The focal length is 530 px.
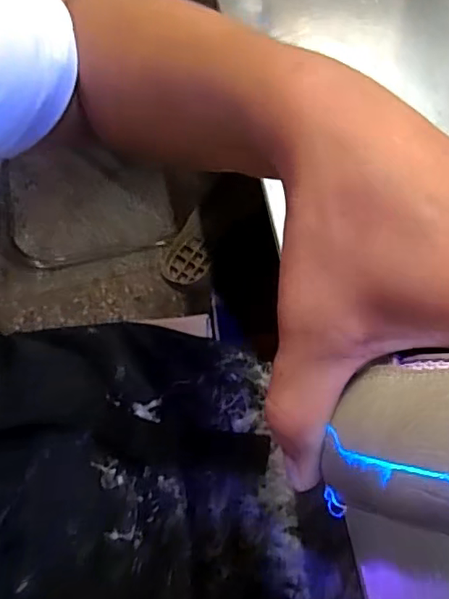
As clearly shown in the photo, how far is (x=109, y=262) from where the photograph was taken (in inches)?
50.69

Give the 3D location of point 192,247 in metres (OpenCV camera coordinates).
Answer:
(-0.034, -0.083, 0.828)

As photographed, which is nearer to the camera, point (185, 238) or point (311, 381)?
point (311, 381)

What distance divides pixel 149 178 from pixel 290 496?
1014 millimetres

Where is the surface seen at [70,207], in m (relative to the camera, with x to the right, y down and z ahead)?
(-0.330, -0.227, 1.353)

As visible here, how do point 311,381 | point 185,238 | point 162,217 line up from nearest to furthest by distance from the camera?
point 311,381
point 185,238
point 162,217

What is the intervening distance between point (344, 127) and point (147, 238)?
44.54 inches

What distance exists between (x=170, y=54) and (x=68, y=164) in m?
1.203

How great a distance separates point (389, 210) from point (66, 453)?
0.282 meters

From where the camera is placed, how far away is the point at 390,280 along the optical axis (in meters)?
0.154

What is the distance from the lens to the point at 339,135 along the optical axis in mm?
169

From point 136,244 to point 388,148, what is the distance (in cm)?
114.5

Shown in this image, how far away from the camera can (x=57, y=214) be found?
1.349 metres

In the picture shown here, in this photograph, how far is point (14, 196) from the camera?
1.369 metres

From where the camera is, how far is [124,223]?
1.310m

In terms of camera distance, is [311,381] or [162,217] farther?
[162,217]

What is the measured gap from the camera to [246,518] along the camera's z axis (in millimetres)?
442

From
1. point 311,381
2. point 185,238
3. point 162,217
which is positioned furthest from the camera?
point 162,217

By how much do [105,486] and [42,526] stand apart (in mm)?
51

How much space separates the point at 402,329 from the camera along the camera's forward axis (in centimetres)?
16.0

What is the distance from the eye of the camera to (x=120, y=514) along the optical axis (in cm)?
39.1

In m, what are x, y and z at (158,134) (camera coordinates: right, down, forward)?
(-0.029, -0.088, 0.287)
